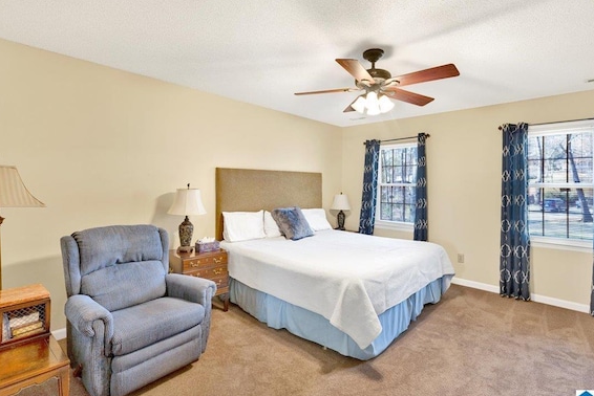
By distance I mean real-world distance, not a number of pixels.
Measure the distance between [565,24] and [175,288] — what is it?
3.53 meters

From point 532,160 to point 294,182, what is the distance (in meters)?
3.25

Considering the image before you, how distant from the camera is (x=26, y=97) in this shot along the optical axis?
260 cm

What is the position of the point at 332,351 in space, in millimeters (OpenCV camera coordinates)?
(302, 1303, 2579)

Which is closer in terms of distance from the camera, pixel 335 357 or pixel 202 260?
pixel 335 357

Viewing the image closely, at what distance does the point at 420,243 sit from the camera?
362 cm

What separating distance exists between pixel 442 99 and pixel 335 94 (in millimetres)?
1407

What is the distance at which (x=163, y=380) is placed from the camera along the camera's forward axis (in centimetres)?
222

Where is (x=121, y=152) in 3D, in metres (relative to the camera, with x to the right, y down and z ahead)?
(-1.78, -0.47, 3.12)

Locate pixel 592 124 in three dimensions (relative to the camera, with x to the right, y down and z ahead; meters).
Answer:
(3.35, -0.84, 3.29)

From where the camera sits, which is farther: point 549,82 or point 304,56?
point 549,82

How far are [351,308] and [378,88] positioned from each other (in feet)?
5.95

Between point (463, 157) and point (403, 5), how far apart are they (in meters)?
3.01

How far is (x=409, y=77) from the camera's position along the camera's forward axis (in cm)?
228

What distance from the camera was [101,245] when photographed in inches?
94.9

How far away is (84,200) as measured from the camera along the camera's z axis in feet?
9.56

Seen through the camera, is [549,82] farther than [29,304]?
Yes

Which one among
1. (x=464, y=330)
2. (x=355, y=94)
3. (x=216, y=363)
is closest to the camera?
(x=216, y=363)

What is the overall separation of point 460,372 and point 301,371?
1.20 m

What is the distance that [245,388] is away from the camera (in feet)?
7.00

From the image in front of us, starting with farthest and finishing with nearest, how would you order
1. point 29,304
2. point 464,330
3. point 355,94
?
point 355,94
point 464,330
point 29,304

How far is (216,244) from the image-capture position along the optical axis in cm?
339

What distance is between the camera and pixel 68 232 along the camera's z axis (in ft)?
9.32
